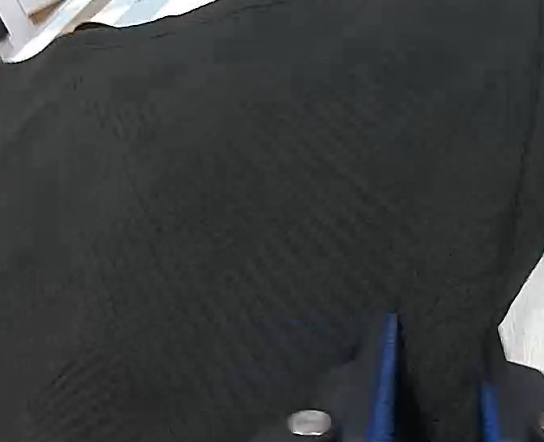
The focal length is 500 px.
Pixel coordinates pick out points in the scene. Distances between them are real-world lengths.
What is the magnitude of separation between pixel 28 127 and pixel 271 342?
0.915ft

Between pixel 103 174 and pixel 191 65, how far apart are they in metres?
0.083

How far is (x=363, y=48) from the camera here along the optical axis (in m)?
0.229

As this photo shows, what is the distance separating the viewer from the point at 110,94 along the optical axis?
302mm

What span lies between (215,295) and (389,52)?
0.137 m

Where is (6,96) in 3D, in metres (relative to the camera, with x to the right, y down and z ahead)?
(-0.259, -0.108, 0.406)

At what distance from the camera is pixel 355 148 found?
0.187 meters

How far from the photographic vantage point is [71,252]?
0.733ft

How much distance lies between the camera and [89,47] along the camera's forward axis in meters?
0.376

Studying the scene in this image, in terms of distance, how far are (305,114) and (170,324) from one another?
0.103m

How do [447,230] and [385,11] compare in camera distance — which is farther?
[385,11]

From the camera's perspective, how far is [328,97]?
213 mm

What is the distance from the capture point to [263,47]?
26.4 centimetres

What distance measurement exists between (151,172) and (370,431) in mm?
176

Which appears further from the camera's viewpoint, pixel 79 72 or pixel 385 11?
pixel 79 72

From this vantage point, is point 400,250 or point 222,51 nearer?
point 400,250

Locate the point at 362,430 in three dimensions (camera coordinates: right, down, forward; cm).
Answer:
(1.4, 3.8, 8.3)

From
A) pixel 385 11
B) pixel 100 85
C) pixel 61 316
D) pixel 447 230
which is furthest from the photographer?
pixel 100 85

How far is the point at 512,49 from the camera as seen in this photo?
188 mm

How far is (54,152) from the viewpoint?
0.290 m

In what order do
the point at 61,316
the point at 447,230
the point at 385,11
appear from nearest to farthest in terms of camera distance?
1. the point at 447,230
2. the point at 61,316
3. the point at 385,11

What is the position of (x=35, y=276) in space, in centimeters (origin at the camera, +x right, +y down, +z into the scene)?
(-12.0, 2.7, 22.5)

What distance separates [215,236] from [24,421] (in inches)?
4.46
